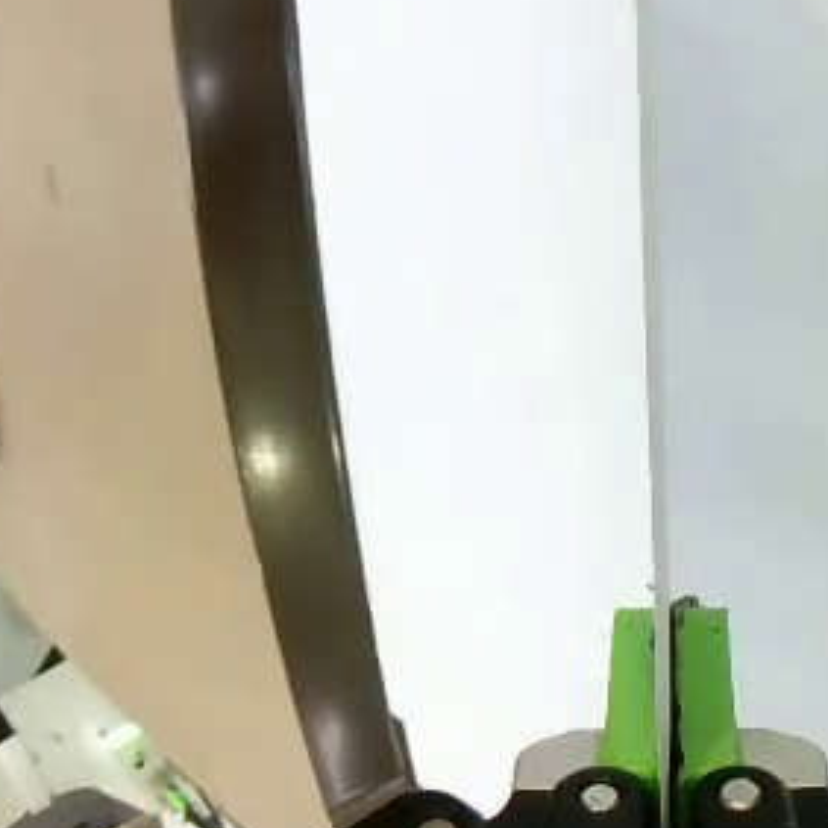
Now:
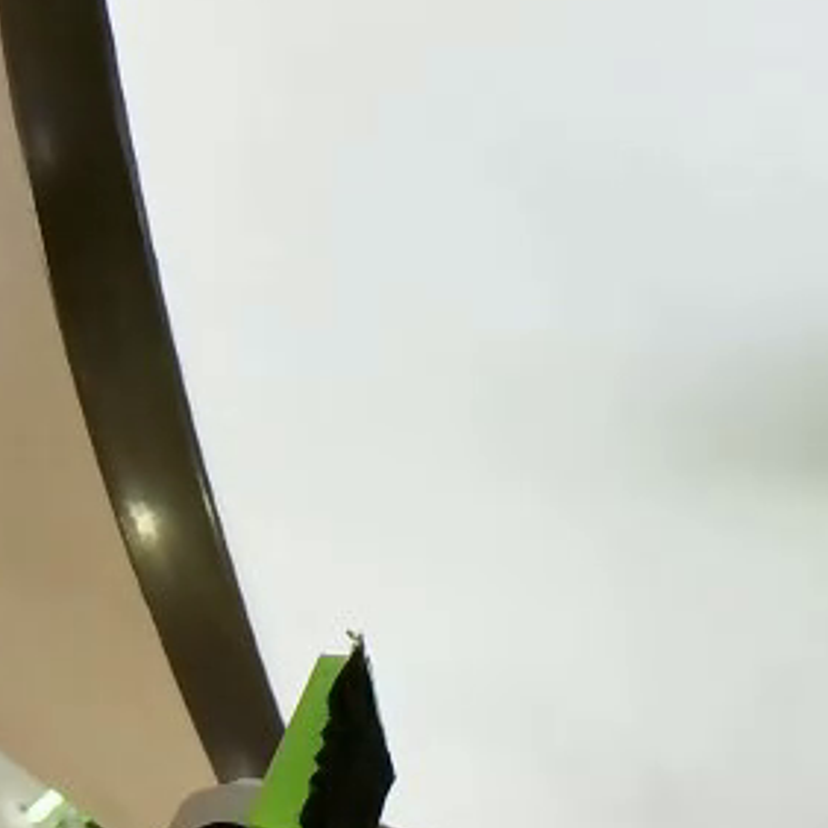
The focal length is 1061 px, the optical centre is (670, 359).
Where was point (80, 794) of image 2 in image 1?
[157, 729]
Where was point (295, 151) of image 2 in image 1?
[481, 99]
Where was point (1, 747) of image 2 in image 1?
[87, 672]
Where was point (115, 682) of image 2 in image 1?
[216, 632]
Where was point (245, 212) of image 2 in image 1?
[417, 161]
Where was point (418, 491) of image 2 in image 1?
[574, 487]
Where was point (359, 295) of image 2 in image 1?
[537, 265]
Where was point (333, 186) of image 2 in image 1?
[521, 142]
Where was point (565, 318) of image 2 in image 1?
[771, 320]
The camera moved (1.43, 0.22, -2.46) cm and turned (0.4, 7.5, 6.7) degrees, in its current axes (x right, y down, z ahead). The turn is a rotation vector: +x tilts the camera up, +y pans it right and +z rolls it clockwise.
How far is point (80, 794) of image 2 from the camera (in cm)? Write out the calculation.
Same point in image 1: (157, 729)
Lens distortion: too large to triangulate
Depth ≈ 53.8 cm
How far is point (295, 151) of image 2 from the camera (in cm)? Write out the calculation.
Same point in image 1: (481, 99)
Lens distortion: too large to triangulate
Depth ≈ 24.4 cm
